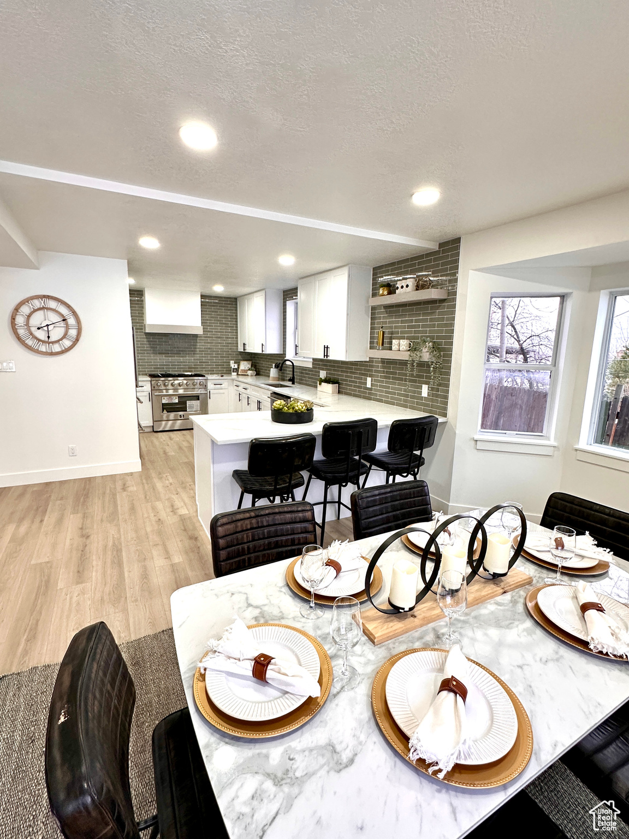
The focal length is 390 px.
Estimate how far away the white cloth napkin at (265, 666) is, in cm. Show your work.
Opposite edges: (199, 662), (320, 692)
Physical size: about 30.0 cm
Size in the image = sqrt((320 - 199)^2 + (692 - 662)^2) = 125 px
Depth = focal length * physical size / size in the image = 390 * 30.0 / 125 = 93.6 cm
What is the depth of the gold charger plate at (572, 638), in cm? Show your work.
Opposite edges: (528, 592), (628, 616)
Physical size: about 30.5 cm
Size in the image = sqrt((628 - 528)^2 + (616 - 592)^2) = 103 px
Depth = focal length * physical size / size in the image = 390 * 30.5 / 103 = 115.5 cm
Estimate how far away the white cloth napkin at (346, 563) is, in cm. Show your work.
Opposite edges: (336, 540), (336, 595)
Physical size: about 19.7 cm
Size in the image = 595 - 540 = 55 px
Depth = focal length * physical size / size in the image = 390 * 19.7 / 55 = 139.7 cm
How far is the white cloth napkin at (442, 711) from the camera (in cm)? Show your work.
Opposite edges: (459, 646), (410, 758)
Physical size: about 24.1 cm
Size in the image = sqrt((459 - 410)^2 + (758 - 646)^2) = 122 px
Depth = focal length * physical size / size in the image = 390 * 24.1 / 122 = 77.0 cm
